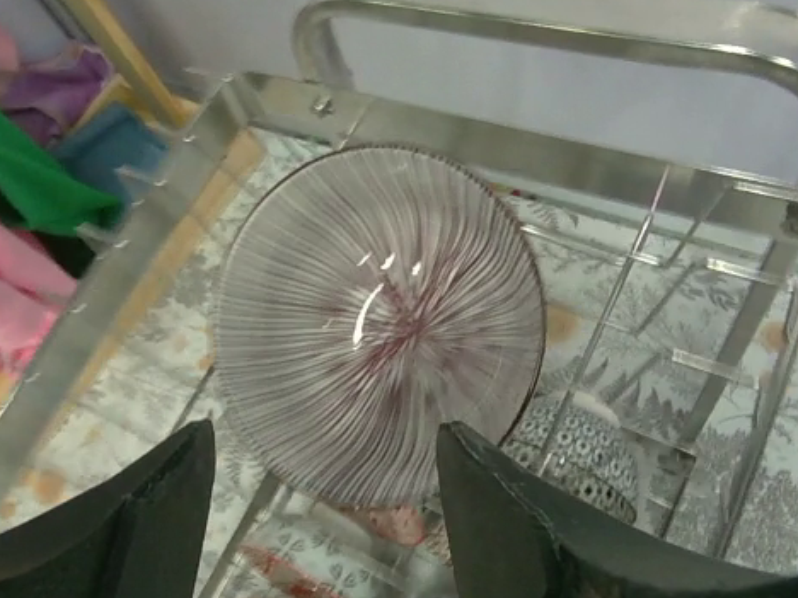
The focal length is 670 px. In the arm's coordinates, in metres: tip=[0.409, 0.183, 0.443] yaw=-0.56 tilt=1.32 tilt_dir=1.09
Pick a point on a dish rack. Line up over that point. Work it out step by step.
Dish rack: at (589, 195)
Going straight down, the gripper lands at: (490, 584)
Error right in the picture ≈ 0.076 m
Error up in the picture ≈ 0.112 m
Picture right, in the arm's axes = (cos(yaw), sin(yaw)) = (cos(-0.56), sin(-0.56)) = (0.847, -0.531)
Picture up, in the arm's axes = (-sin(yaw), cos(yaw)) = (0.531, 0.847)
Move = error right · picture right + error up · picture up = 0.076 · (0.847, -0.531) + 0.112 · (0.531, 0.847) = (0.124, 0.055) m
New position = tip + move = (0.409, 0.183) + (0.124, 0.055) = (0.533, 0.238) m
Length of the move = √(0.124² + 0.055²) = 0.136 m
Already lined up (within 0.02 m)? 0.136 ≥ 0.02, so no
